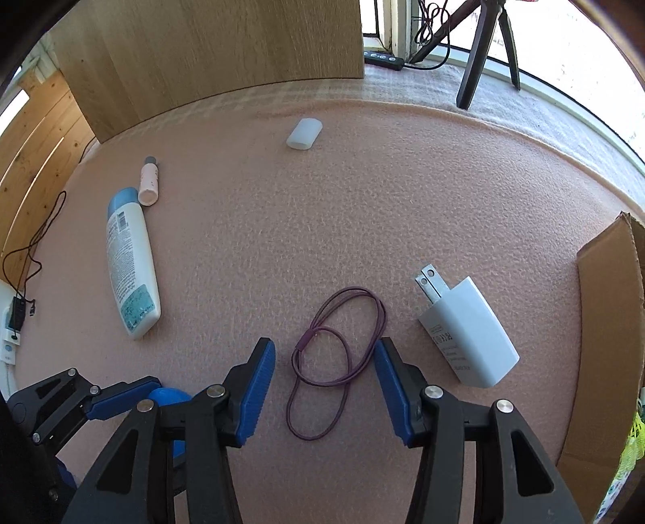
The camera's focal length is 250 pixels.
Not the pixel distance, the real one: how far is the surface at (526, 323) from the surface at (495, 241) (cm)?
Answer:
5.8 cm
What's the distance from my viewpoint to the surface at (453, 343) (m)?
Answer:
0.098 m
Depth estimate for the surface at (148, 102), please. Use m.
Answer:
0.254 m
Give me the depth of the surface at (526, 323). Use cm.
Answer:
11.5 cm
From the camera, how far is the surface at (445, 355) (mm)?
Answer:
114 mm
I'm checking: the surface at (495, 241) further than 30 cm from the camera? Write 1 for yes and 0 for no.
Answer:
0
